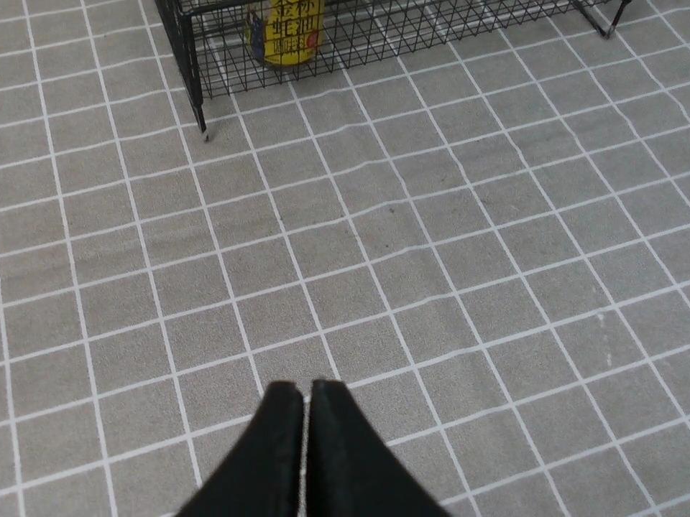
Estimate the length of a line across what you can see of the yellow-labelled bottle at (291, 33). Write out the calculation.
Real size ≈ 5.3 cm
Edge pixels: (246, 33), (321, 33)
Apparent size = 321 − 246 = 75 px
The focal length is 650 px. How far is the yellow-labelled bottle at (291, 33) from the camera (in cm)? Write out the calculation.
Depth = focal length × real size ÷ apparent size = 650 × 5.3 ÷ 75 = 45.9 cm
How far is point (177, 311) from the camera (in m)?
0.423
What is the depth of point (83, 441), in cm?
37.9
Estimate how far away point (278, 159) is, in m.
0.489
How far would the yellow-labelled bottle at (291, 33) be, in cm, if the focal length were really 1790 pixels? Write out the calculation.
Depth = focal length × real size ÷ apparent size = 1790 × 5.3 ÷ 75 = 126.5 cm
